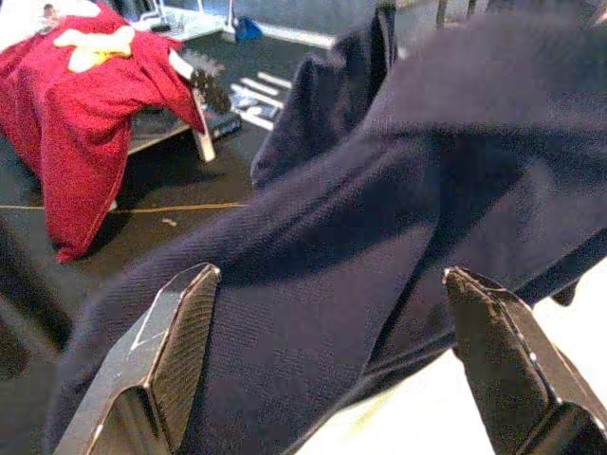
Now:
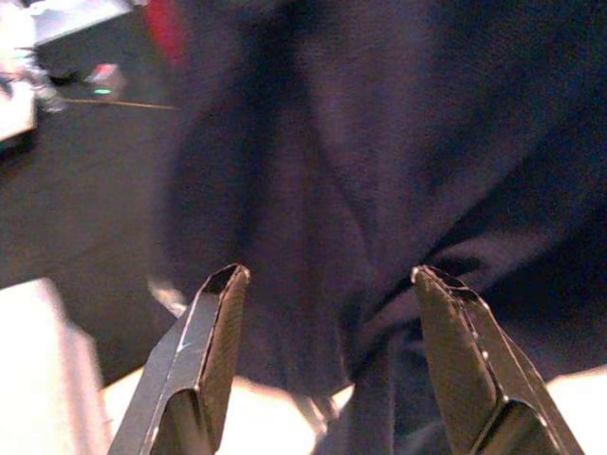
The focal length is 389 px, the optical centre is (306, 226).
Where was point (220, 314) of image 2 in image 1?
on the gripper
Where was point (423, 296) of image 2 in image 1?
on the gripper
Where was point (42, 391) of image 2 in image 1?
out of view
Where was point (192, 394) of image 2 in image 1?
on the gripper
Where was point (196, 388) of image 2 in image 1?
on the gripper
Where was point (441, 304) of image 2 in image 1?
on the gripper
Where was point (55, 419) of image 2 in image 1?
out of view
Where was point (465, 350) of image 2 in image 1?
on the gripper
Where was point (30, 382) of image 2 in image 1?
out of view
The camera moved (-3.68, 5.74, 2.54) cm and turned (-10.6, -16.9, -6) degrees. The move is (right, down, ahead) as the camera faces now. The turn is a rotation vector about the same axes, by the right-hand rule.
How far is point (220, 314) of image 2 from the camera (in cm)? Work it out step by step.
Match in image 1: it moves with the camera, so can't triangulate
Estimated depth ≈ 7.8 cm
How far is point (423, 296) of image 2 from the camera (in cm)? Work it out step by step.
Match in image 1: it moves with the camera, so can't triangulate
Estimated depth ≈ 10.1 cm
